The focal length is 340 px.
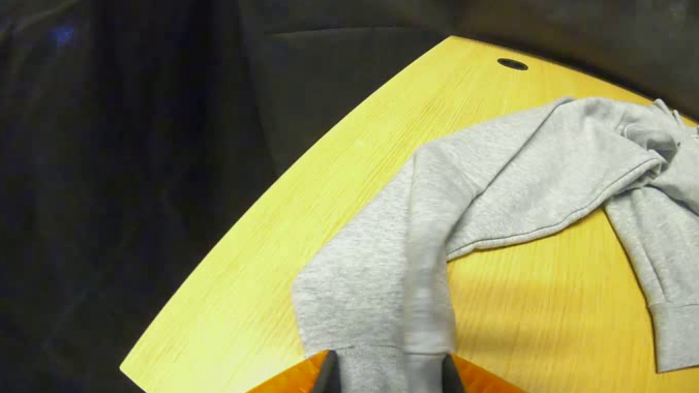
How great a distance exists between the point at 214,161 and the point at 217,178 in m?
0.039

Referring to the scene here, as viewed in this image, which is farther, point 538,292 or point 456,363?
point 538,292

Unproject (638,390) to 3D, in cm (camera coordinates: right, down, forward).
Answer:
(16.9, 12.7, 10.4)

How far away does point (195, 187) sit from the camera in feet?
1.850

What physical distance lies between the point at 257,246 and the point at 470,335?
135 millimetres

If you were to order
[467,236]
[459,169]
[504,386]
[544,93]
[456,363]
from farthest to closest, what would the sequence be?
[544,93]
[459,169]
[467,236]
[456,363]
[504,386]

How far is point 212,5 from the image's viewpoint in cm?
42.9

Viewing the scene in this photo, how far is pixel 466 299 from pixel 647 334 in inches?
5.40

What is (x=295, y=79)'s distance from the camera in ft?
2.001

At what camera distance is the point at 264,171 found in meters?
0.739

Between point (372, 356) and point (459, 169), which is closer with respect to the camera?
point (372, 356)

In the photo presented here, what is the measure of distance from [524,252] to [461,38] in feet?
1.839

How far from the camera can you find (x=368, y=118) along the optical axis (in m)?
0.312

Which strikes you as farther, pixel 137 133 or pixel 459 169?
pixel 137 133

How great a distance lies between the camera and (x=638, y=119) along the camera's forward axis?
0.274 metres

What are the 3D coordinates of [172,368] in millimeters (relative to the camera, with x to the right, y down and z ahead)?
(-97, 97, 133)

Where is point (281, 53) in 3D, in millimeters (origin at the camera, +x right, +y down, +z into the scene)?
(-134, -310, 568)

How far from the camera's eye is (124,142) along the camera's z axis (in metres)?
0.393

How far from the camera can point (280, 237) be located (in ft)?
0.651

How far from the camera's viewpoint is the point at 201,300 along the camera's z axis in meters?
0.164

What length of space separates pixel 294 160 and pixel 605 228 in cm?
66.3

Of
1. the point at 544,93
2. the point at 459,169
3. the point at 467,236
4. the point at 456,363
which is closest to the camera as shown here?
the point at 456,363

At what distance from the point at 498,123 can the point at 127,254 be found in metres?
0.559
